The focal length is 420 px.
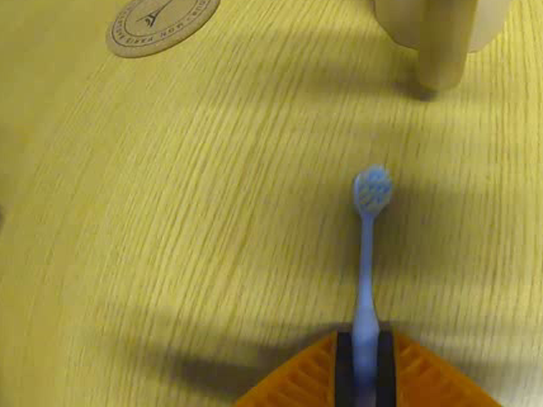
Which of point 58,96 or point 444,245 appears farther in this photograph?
point 58,96

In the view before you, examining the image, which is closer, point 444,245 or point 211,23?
point 444,245

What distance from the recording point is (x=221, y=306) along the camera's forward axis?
0.555ft

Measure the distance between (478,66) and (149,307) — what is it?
21.0 cm

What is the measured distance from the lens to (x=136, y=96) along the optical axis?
23.1 cm

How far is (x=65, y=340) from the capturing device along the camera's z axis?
0.18 metres

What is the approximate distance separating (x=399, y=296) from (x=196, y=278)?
0.284 ft

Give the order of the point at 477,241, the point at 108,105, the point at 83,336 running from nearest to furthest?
the point at 477,241 < the point at 83,336 < the point at 108,105

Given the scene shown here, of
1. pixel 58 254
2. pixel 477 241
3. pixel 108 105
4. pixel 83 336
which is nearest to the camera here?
pixel 477 241

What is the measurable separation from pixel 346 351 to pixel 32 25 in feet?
1.37

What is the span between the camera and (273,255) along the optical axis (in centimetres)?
17.1

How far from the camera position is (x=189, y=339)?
16.7 cm

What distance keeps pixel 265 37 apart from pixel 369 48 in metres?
0.06

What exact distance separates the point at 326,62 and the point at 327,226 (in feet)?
0.33

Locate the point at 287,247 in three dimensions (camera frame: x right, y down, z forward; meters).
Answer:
(0.006, 0.021, 0.171)

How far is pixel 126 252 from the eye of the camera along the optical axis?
0.19m

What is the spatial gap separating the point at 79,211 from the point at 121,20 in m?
0.17

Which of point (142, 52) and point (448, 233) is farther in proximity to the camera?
point (142, 52)

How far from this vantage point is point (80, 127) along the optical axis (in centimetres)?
23.5

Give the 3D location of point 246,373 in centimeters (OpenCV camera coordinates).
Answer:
(-1.3, 7.9, 15.6)

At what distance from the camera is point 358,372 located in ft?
0.41

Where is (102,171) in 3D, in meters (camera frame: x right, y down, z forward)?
(-0.096, -0.018, 0.215)

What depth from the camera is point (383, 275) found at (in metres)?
0.15
